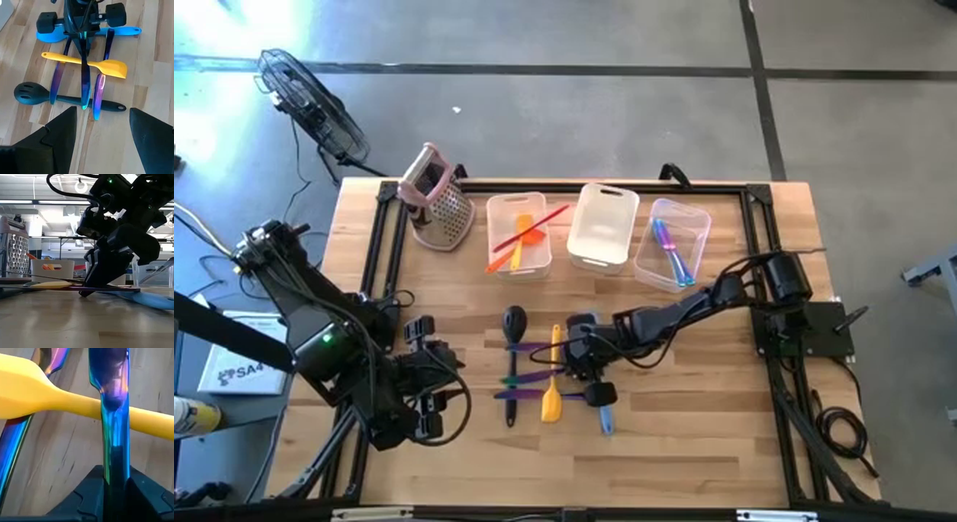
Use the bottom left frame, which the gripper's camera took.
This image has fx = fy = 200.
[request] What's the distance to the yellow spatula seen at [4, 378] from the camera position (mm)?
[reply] That's 100 mm.
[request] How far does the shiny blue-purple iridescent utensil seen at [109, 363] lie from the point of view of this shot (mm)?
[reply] 87 mm.
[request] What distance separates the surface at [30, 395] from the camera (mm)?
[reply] 98 mm or so.
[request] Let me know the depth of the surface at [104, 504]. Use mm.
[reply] That's 82 mm.
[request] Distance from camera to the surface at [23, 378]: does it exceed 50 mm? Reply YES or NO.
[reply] YES
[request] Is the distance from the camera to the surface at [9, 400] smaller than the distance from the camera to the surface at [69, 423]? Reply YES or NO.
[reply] YES
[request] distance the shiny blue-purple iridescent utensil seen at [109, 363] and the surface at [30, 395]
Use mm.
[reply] It's about 40 mm.
